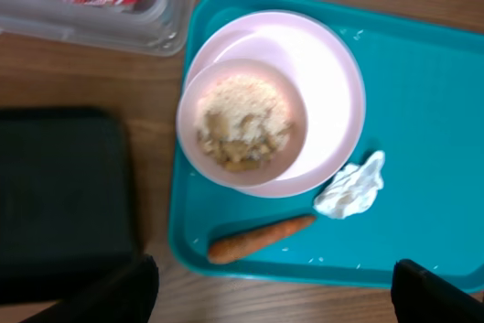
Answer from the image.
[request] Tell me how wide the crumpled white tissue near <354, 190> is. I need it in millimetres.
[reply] about 51 mm
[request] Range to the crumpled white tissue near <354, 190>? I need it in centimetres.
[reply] about 32.8 cm
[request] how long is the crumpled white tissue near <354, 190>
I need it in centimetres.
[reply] about 9.2 cm
